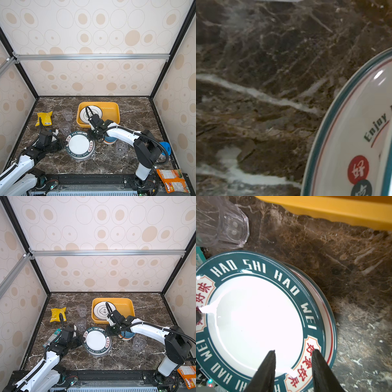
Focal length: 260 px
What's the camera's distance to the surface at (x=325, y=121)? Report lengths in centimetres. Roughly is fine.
15

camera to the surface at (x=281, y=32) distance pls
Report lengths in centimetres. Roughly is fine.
16

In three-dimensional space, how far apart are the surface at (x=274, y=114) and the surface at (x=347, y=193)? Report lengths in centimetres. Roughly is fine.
6

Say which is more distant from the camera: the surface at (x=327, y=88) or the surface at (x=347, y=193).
surface at (x=327, y=88)

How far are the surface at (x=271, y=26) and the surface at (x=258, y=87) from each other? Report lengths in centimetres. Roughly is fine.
3

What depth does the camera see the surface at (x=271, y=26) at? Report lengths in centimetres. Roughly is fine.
16

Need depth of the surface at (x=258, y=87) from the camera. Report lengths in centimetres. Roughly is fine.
16

